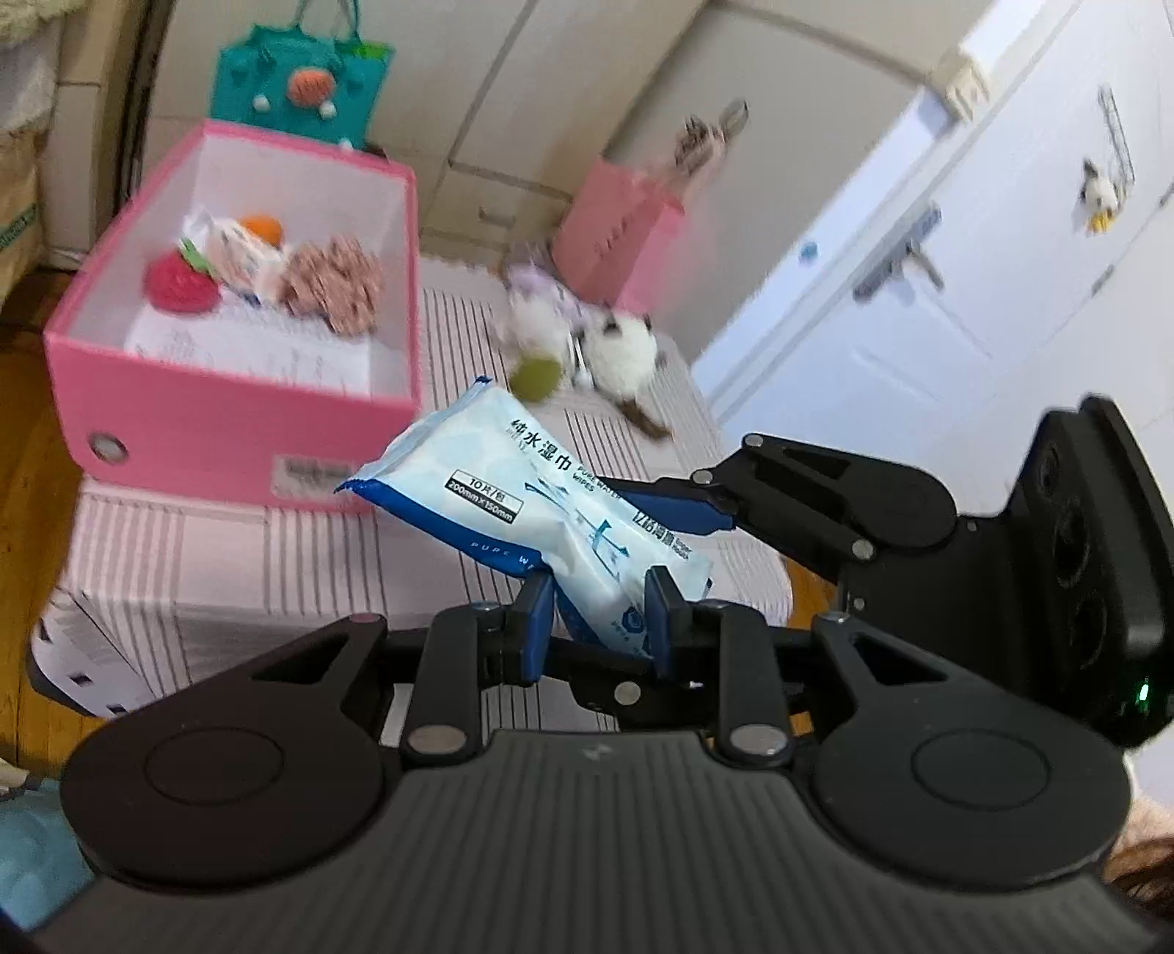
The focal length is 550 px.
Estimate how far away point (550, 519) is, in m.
0.153
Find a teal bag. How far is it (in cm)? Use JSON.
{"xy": [301, 81], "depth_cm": 61.8}
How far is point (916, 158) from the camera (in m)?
0.641
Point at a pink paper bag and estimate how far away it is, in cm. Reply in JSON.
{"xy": [624, 228], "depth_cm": 99.6}
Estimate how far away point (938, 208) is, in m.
0.711
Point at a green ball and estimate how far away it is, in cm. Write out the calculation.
Pixel: (534, 380)
Edges: (517, 365), (555, 391)
Span in pixels = √((555 − 517)² + (391 − 365)²) = 46 px
Actual span ≈ 4.0 cm
Depth = focal length × actual span ÷ span in pixels = 550 × 4.0 ÷ 46 = 47.8 cm
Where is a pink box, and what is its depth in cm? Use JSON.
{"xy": [228, 412], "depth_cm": 21.5}
